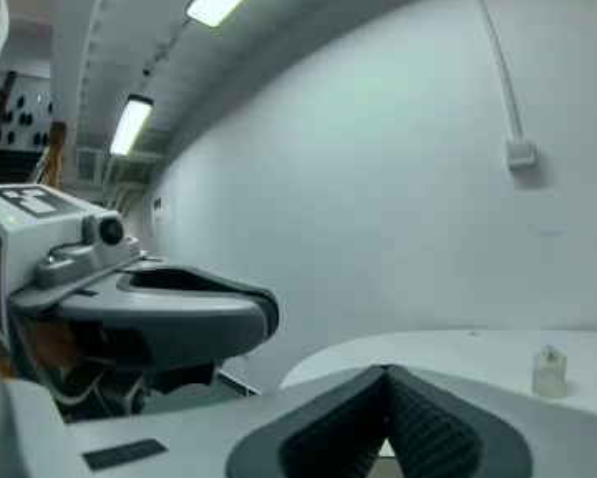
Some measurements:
If I'm looking through this camera, how far away is the container at pixel (548,372), in mm? Answer in JSON.
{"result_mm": 279}
is the spot at (272,88) nearer to camera compared to the spot at (294,241)
Answer in JSON.
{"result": false}
Give the depth of the spot at (541,161) relative to the camera. Report lengths in mm. Answer in JSON.
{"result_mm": 525}
